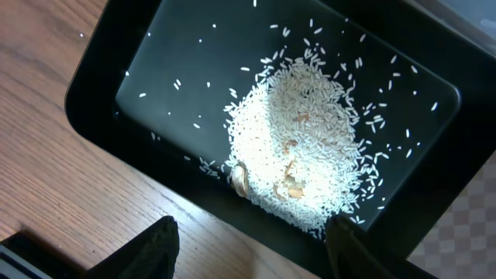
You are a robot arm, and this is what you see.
Query: Report the horizontal and vertical correction that brings the gripper in line with the black tray near (115, 70). Give it in mm. Reply in plain English.
Result: 108 mm to the left and 34 mm up should do it.
Query: how far is the black tray near (115, 70) in front of gripper along the direction its pointing
Give it in mm. Reply in plain English.
Result: 136 mm in the pointing direction.
